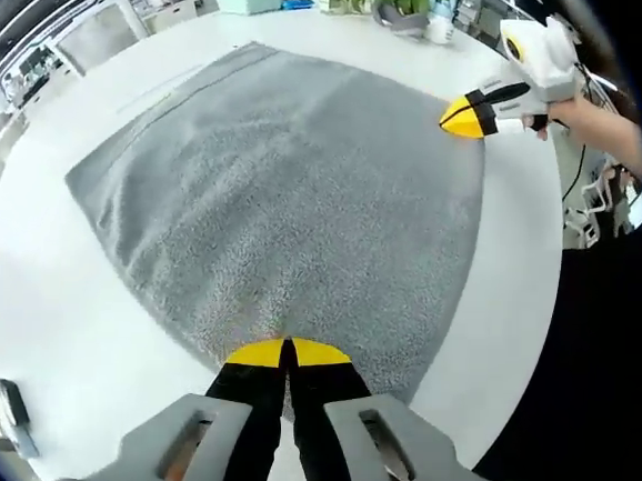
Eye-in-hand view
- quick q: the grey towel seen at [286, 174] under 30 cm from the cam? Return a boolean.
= True
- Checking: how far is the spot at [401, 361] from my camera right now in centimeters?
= 11.9
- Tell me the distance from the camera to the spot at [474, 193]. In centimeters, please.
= 17.9
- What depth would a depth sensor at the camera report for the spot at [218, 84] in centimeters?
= 22.1
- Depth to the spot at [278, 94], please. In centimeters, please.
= 20.9
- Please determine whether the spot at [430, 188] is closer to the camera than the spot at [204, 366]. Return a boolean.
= False
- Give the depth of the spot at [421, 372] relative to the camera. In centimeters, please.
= 11.8
